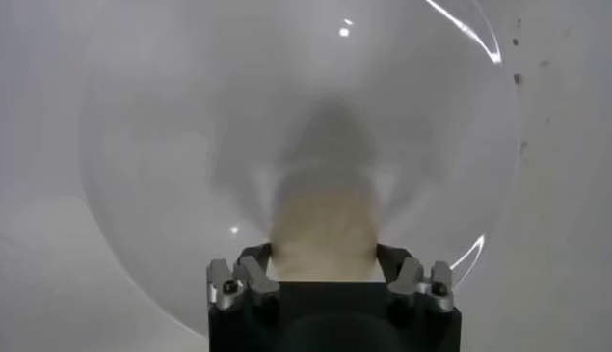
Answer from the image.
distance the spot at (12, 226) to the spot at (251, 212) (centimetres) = 18
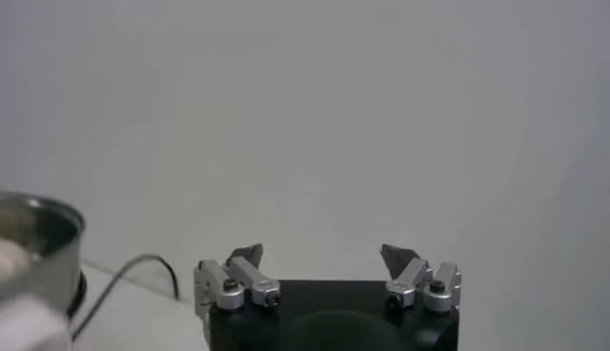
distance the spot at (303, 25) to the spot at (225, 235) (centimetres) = 34
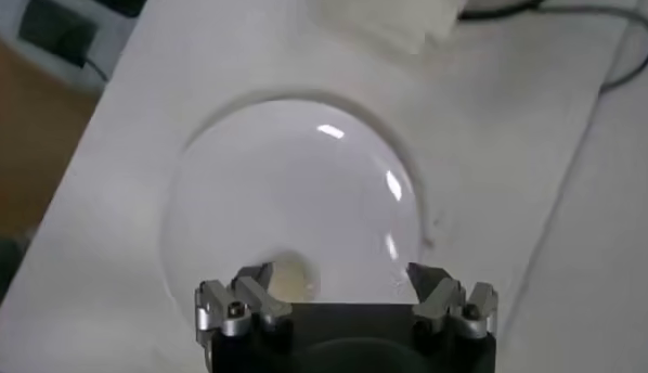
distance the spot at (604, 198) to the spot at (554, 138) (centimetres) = 12
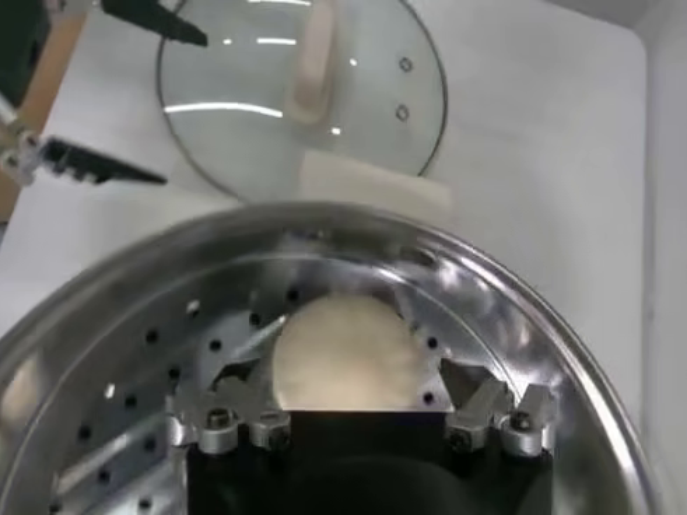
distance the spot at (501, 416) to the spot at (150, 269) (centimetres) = 17
